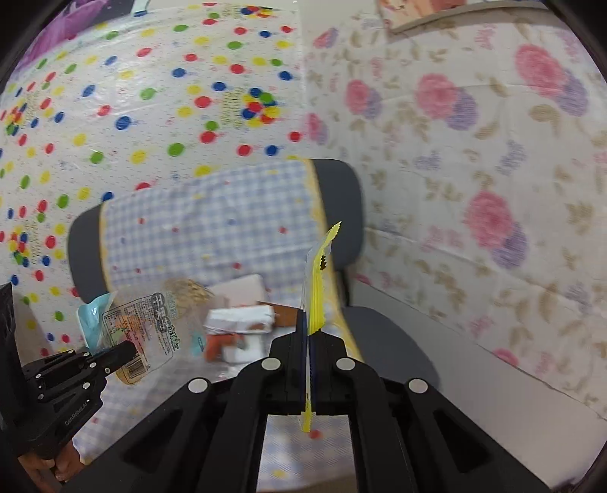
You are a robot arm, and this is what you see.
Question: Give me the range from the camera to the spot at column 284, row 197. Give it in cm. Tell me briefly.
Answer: Approximately 52.2 centimeters.

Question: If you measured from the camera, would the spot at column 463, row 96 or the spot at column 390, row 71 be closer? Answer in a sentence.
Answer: It looks like the spot at column 463, row 96 is nearer.

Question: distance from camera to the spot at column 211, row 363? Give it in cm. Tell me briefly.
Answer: Estimated at 37.9 centimeters.

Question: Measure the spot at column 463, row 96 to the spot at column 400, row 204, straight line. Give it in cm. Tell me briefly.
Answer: 31.7 centimeters

